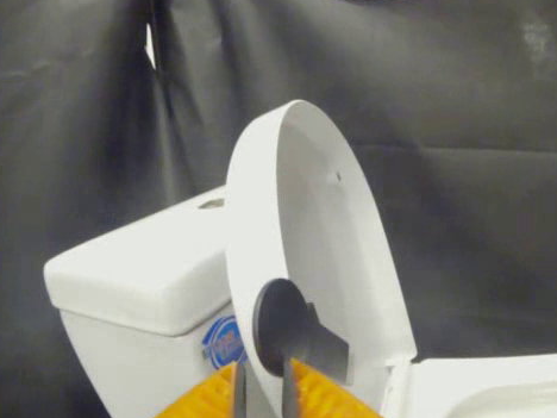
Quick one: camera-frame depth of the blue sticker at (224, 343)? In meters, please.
Approx. 0.211 m.
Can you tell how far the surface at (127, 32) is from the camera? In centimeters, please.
Approx. 55.3 cm.
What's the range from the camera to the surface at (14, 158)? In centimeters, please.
Approx. 44.4 cm.
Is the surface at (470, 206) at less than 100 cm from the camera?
Yep.
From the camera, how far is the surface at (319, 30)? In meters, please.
Approx. 0.668 m.
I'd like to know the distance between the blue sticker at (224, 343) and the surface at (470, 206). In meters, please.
Approx. 0.575 m.
